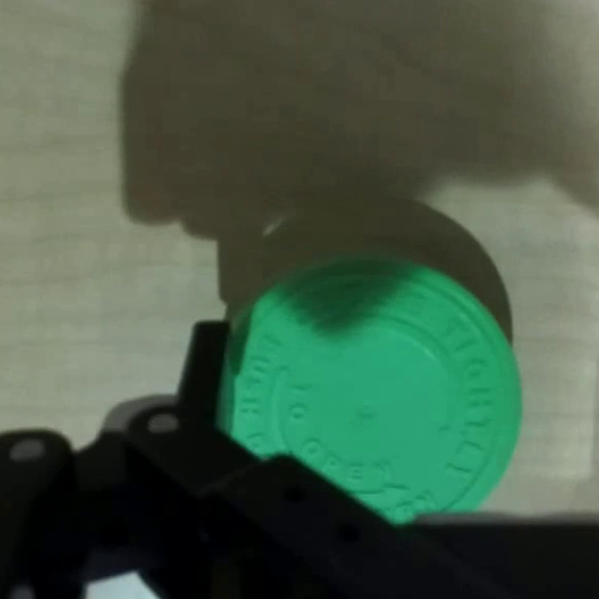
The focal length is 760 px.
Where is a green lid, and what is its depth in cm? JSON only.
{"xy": [372, 391], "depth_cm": 17.2}
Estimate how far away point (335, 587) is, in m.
0.078
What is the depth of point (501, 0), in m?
0.173
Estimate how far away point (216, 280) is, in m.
0.184
